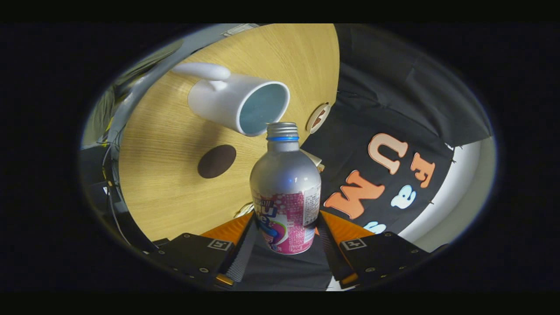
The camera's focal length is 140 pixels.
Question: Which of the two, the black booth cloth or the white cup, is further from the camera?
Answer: black booth cloth

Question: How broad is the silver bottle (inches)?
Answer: 2.4

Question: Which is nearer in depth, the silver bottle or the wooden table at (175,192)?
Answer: silver bottle

